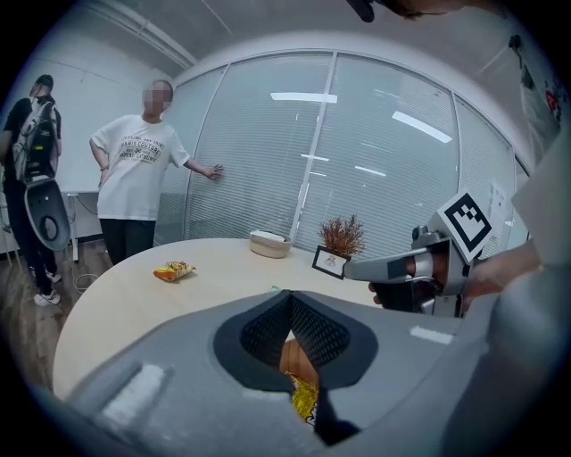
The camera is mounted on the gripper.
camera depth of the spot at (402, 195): 66.4 centimetres
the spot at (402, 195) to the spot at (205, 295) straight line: 104.9 centimetres
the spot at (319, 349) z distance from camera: 6.4 centimetres
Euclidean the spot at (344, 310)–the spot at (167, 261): 50.9 centimetres
